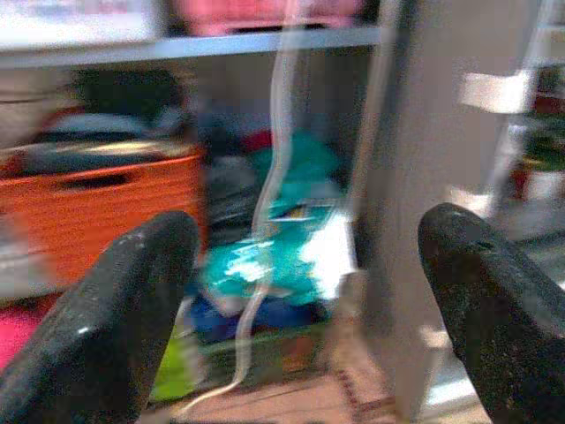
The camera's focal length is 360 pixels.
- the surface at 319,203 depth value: 68.7 centimeters
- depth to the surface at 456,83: 44.8 centimeters
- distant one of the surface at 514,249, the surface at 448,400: the surface at 448,400
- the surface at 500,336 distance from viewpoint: 6.5 centimeters
